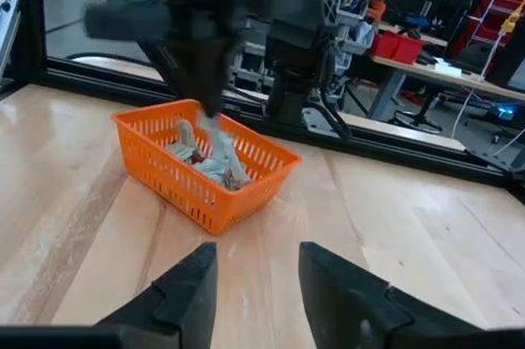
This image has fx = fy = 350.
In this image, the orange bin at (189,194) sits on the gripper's left.
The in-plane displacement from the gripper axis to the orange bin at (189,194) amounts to 2 inches left and 2 inches down.
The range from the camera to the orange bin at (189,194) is 11 inches.
